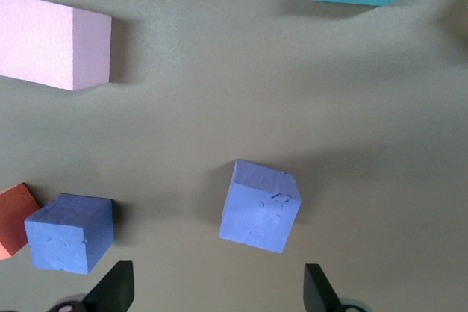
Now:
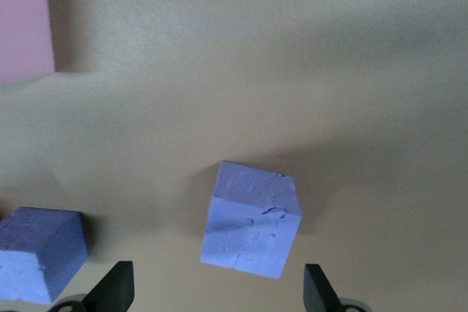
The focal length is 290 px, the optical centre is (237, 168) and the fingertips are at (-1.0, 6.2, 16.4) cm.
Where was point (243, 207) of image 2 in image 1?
[257, 191]
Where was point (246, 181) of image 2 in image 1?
[258, 175]
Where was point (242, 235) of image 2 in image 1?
[254, 215]
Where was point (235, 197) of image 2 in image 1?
[250, 184]
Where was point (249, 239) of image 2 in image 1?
[260, 219]
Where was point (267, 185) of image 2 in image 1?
[274, 178]
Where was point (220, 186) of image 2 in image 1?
[238, 176]
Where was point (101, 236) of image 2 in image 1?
[127, 221]
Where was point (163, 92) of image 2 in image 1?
[194, 102]
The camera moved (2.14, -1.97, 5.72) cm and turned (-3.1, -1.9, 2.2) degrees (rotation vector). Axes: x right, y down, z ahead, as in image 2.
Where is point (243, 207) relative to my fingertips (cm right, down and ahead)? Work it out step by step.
Match in image 1: (257, 191)
Lens distortion: small
Corrected for the turn = (257, 191) rotated by (3.1, 1.9, -2.2) degrees = (267, 174)
Parallax in y = 174 − 207 = -33 px
Pixels from centre = 174 − 168 = 6 px
Depth = (focal length × move down − pixels from centre × move ahead) ÷ parallax = (290 × (-1.97) − 6 × 5.72) ÷ (-33) = (-571.3 − 34.32) ÷ (-33) = -605.62 ÷ (-33) = 18.4 cm
Right of the camera = (x − centre x) × depth ÷ focal length = (243 − 237) × 18.4 ÷ 290 = 0.4 cm
Down from the camera = (y − centre y) × depth ÷ focal length = (207 − 168) × 18.4 ÷ 290 = 2.5 cm
From the fingertips = (right, down, depth) − fingertips = (0.4, 2.5, 18.4) − (-1.0, 6.2, 16.4) = (1.4, -3.7, 2.0) cm
If I closed now, would that point be between the fingertips? no
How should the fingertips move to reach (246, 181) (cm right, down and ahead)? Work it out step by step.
Match in image 1: (258, 175)
Lens distortion: small
Corrected for the turn = (258, 175) rotated by (3.1, 1.9, -2.2) degrees = (268, 158)
Parallax in y = 158 − 181 = -23 px
Pixels from centre = 158 − 168 = -10 px
Depth = (focal length × move down − pixels from centre × move ahead) ÷ parallax = (290 × (-1.97) − (-10) × 5.72) ÷ (-23) = (-571.3 − (-57.2)) ÷ (-23) = -514.1 ÷ (-23) = 22.4 cm
Right of the camera = (x − centre x) × depth ÷ focal length = (246 − 237) × 22.4 ÷ 290 = 0.7 cm
Down from the camera = (y − centre y) × depth ÷ focal length = (181 − 168) × 22.4 ÷ 290 = 1.0 cm
From the fingertips = (right, down, depth) − fingertips = (0.7, 1.0, 22.4) − (-1.0, 6.2, 16.4) = (1.7, -5.2, 6.0) cm
If I closed now, would that point be between the fingertips? no
